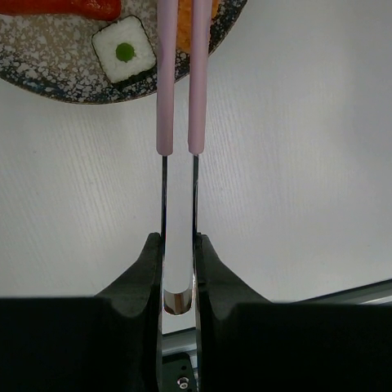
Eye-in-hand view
What advance is still needed to bring the fingertips level with the white roll near column 124, row 53, in cm?
15.7
So if I just push forward from here, do I pass within 3 cm of the white roll near column 124, row 53? Return a boolean.
false
